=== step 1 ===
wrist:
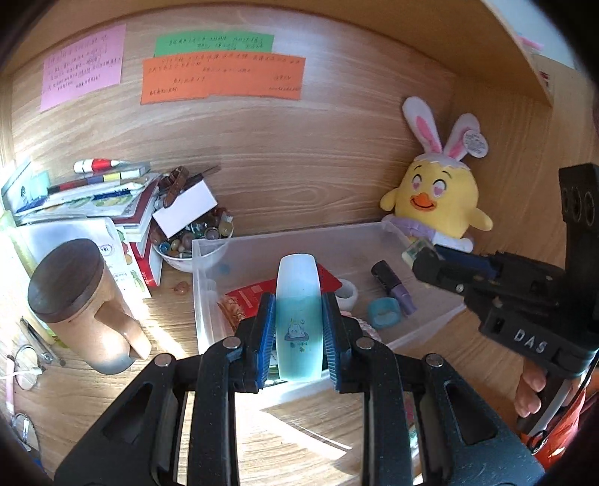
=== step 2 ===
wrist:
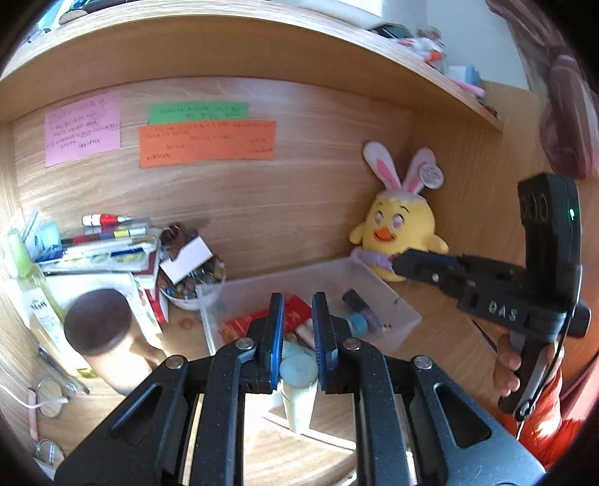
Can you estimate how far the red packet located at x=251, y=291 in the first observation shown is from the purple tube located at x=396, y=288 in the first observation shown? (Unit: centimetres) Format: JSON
{"value_cm": 18.4}
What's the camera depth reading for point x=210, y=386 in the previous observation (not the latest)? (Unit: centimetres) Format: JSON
{"value_cm": 5.5}
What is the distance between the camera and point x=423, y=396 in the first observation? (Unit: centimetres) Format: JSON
{"value_cm": 5.6}
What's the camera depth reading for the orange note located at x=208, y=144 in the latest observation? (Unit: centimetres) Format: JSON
{"value_cm": 29.6}
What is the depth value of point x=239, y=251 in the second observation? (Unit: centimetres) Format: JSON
{"value_cm": 40.9}
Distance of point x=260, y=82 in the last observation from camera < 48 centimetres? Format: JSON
{"value": true}
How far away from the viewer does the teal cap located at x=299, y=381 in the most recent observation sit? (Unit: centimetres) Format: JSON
{"value_cm": 7.9}
